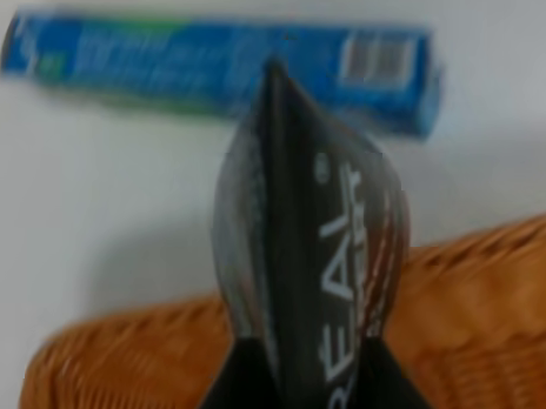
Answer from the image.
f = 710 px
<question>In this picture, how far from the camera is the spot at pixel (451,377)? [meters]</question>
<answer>That's 0.35 meters.</answer>
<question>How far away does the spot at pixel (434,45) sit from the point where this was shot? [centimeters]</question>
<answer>Roughly 40 centimeters from the viewpoint.</answer>
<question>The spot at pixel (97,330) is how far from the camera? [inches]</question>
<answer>Depth: 13 inches.</answer>
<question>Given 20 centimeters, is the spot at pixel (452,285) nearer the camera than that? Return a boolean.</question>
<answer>false</answer>
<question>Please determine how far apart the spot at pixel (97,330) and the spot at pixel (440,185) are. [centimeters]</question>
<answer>Approximately 19 centimeters.</answer>
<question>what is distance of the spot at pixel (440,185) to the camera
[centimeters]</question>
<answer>Approximately 38 centimeters.</answer>
